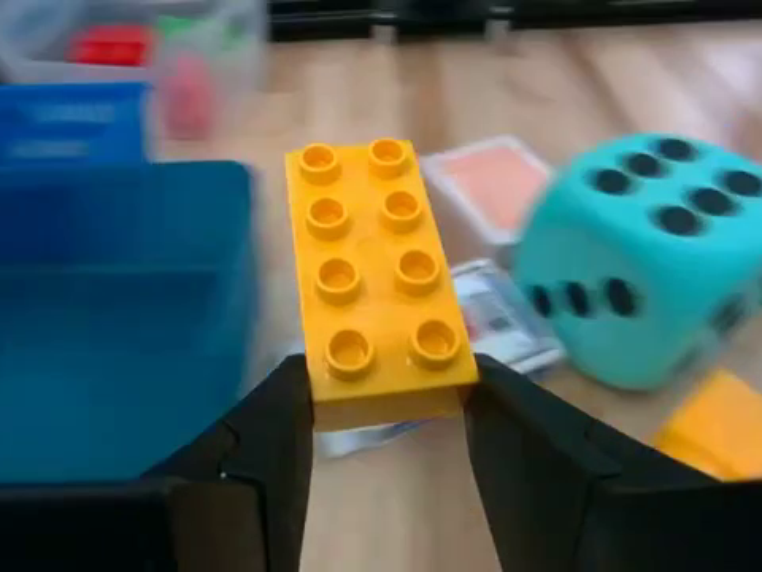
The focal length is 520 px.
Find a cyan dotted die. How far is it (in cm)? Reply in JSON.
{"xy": [665, 235], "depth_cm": 17.7}
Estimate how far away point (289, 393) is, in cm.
8.5
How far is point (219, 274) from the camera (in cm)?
29.3
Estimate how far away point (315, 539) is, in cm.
19.3
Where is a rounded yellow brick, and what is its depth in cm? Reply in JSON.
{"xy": [351, 350], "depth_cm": 9.5}
